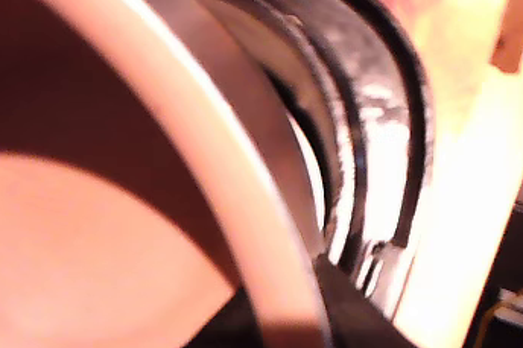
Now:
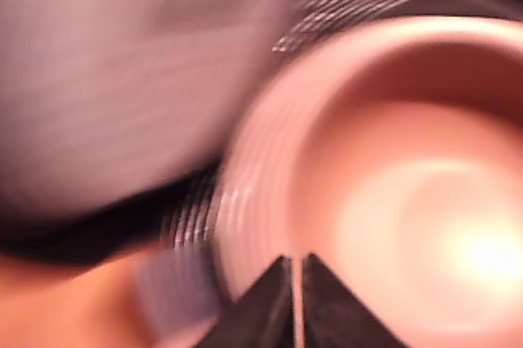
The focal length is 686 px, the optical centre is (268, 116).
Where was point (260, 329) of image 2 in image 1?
on the gripper
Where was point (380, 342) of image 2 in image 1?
on the gripper
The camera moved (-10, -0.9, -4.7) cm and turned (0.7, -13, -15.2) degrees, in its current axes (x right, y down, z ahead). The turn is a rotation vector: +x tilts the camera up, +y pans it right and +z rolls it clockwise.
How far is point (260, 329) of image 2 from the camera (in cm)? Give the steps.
In image 1: it moves with the camera, so can't triangulate
Depth ≈ 10.0 cm
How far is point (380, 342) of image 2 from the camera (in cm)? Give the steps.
In image 1: it moves with the camera, so can't triangulate
Depth ≈ 9.5 cm
